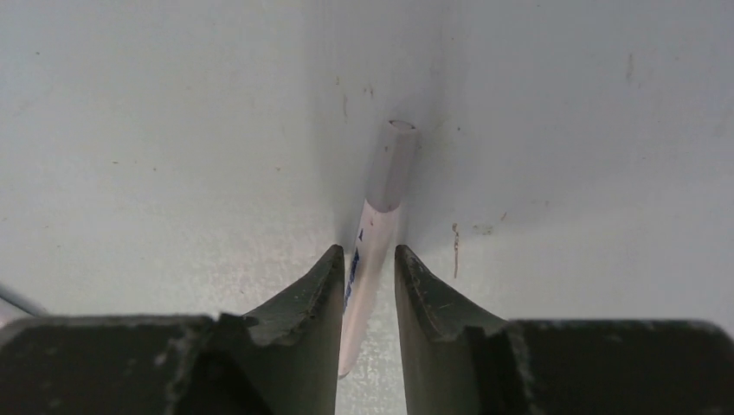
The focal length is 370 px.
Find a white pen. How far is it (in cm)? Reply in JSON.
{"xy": [398, 134], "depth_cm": 12.5}
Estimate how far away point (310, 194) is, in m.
0.14
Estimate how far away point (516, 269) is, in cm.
14.9
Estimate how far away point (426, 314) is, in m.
0.08
